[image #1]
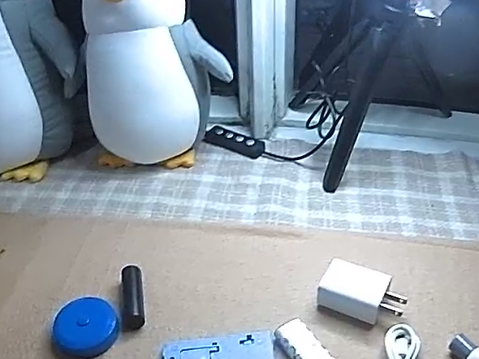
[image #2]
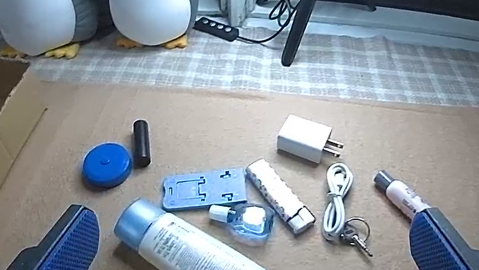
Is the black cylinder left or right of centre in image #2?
left

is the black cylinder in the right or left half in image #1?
left

